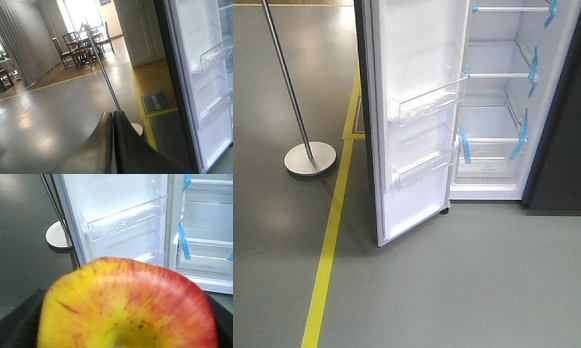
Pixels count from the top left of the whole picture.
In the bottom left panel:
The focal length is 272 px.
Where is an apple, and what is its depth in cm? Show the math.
Position in the image: (127, 322)
Endpoints: (40, 320), (214, 320)
Size in the image = 214 - 40 = 174 px
True size ≈ 5.7 cm
Distance = focal length × true size / size in the image = 272 × 5.7 / 174 = 8.9 cm
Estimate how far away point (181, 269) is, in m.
1.414
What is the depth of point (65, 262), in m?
1.701
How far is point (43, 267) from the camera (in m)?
1.690
